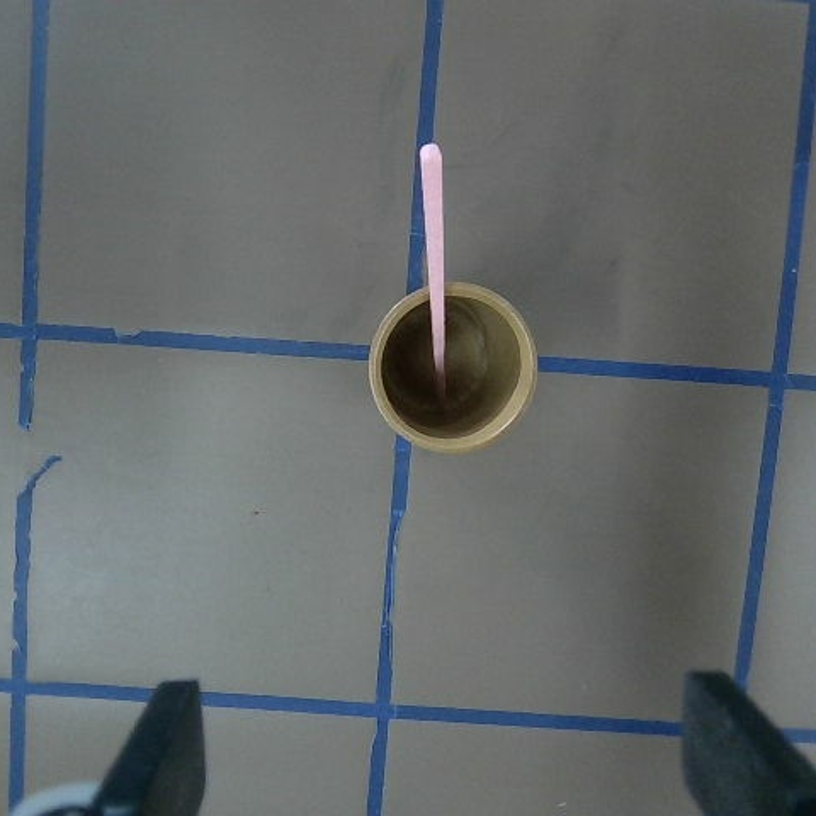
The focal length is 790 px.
Along the tool's pointing axis, how far past the tip is the chopstick at (436, 255)?

around 19 cm

What's the image-vertical offset of the chopstick at (436, 255) from the gripper's line in the wrist camera?

up 10 cm

